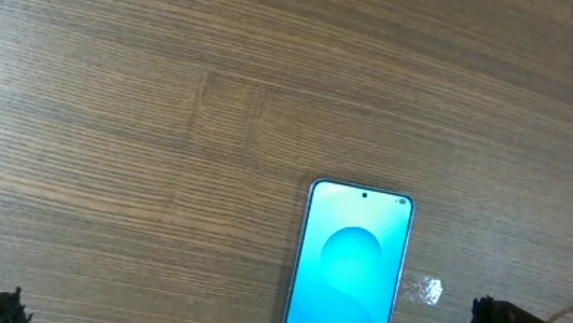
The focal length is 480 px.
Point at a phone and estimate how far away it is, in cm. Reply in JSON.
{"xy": [357, 220], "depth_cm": 30.1}
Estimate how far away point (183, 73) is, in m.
0.286
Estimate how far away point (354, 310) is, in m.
0.303
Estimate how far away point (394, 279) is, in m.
0.307
